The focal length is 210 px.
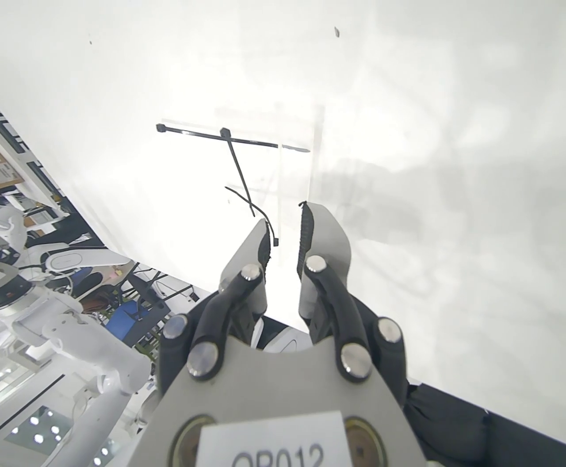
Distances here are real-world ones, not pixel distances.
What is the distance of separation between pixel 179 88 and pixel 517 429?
87.9 centimetres

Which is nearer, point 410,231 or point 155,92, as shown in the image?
point 410,231

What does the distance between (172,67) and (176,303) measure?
4489 millimetres

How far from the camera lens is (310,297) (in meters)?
0.08

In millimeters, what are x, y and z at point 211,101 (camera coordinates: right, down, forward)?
(-59, -96, 154)

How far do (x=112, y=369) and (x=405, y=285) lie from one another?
842 millimetres

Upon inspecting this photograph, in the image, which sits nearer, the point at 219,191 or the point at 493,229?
the point at 493,229

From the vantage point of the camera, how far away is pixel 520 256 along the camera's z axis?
0.11 metres

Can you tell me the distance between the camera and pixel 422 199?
11.6cm

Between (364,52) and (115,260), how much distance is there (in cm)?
233.1

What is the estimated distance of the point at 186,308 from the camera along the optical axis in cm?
360.5

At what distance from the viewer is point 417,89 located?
0.304ft

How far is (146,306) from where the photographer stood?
2612 millimetres

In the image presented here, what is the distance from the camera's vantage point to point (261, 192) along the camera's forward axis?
178mm

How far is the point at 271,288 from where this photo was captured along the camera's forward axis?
26.2 centimetres

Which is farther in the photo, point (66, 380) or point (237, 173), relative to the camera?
point (66, 380)

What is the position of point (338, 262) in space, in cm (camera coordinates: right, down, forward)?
(2.3, 1.6, 8.6)

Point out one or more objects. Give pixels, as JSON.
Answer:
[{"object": "long straight tie", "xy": [248, 141]}]
